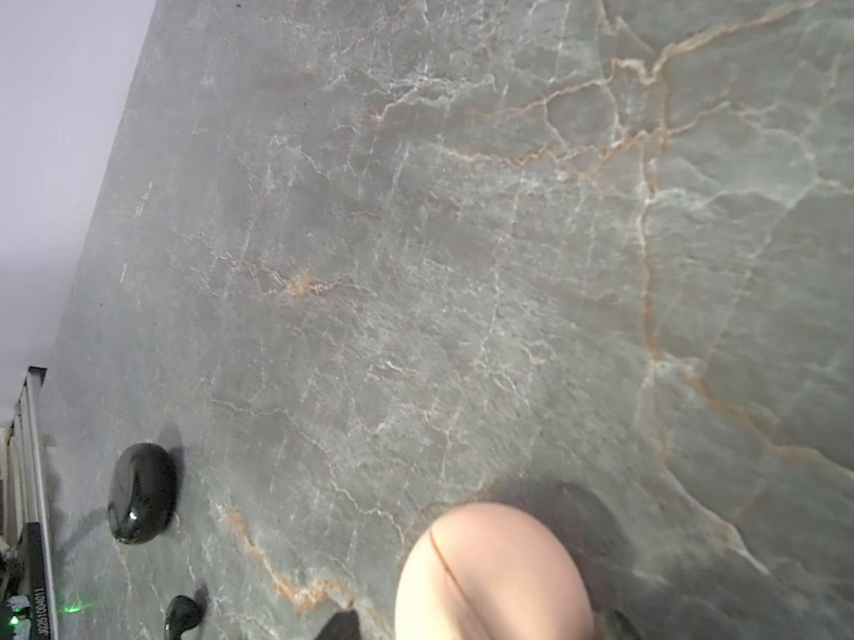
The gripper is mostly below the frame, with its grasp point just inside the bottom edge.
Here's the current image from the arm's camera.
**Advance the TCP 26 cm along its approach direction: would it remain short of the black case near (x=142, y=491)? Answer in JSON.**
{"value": false}

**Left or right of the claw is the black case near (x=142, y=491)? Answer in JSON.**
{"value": "left"}

